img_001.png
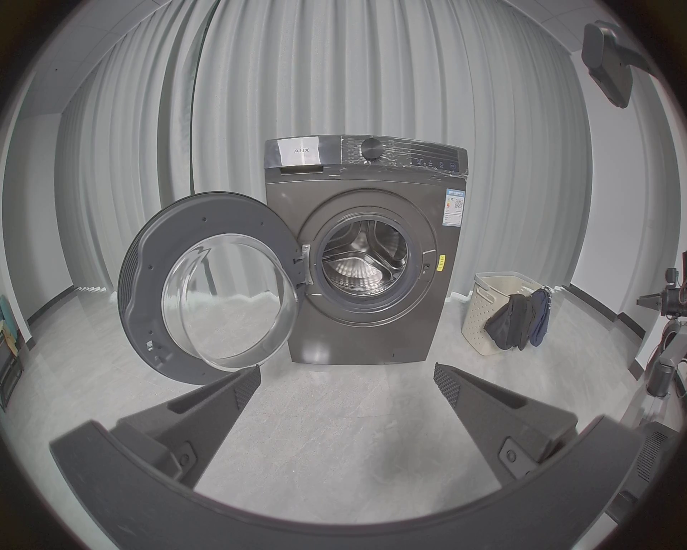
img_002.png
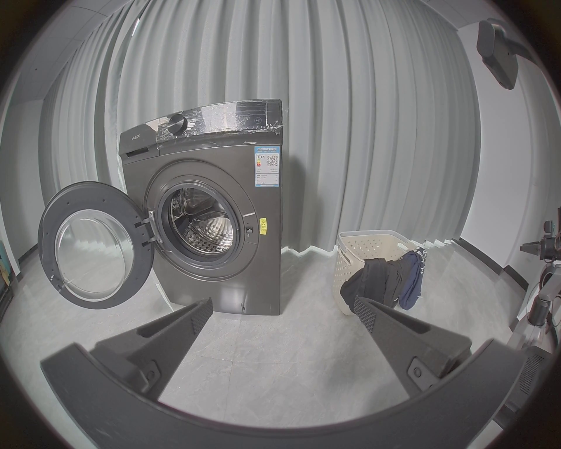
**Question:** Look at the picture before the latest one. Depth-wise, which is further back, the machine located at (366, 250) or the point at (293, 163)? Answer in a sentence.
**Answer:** Of the machine located at (366, 250) and the point at (293, 163), the one sitting further away is the machine located at (366, 250).

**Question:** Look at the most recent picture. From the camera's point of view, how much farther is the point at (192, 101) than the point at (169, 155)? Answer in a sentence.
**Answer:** Seen from the camera, the point at (192, 101) lies further off than the point at (169, 155) by about 37.1 cm.

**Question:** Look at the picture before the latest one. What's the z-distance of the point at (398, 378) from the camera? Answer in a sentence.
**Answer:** The camera is separated from the point at (398, 378) by 68.9 cm.

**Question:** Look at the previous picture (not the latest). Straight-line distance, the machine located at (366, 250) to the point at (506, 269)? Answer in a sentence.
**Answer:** The machine located at (366, 250) and the point at (506, 269) sit about 123.4 cm from each other.

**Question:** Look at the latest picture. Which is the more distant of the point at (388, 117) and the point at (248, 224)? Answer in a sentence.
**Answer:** From the camera's viewpoint, the farther of the point at (388, 117) and the point at (248, 224) is the point at (388, 117).

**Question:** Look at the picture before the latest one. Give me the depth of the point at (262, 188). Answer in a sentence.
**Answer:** In camera coordinates, the point at (262, 188) has a depth of 98.0 cm.

